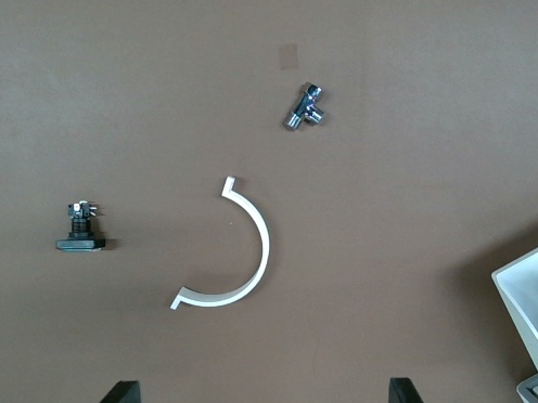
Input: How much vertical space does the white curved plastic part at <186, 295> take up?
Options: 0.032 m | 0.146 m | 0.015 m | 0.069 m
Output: 0.015 m
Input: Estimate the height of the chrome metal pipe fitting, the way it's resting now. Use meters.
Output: 0.016 m
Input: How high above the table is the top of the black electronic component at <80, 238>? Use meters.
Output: 0.023 m
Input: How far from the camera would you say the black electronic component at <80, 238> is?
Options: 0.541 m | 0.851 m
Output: 0.541 m
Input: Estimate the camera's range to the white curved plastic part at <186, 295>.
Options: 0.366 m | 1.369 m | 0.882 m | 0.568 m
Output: 0.568 m
